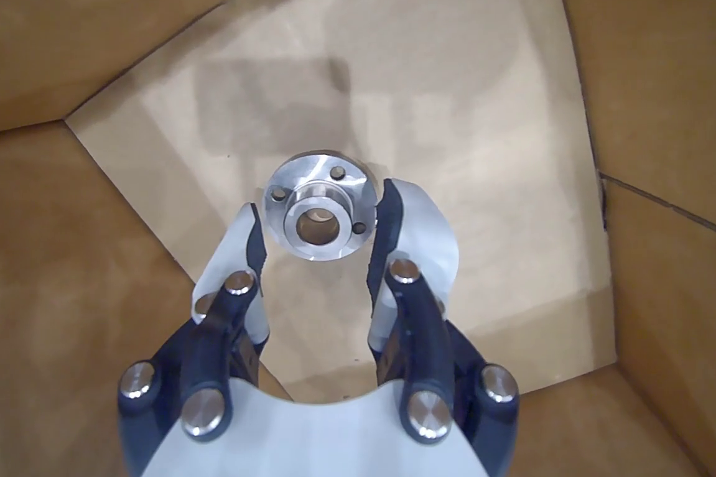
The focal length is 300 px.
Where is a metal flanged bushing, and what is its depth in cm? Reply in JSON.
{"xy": [320, 199], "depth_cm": 12.2}
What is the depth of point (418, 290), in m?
0.08
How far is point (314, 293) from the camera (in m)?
0.17
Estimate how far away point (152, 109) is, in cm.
13.3
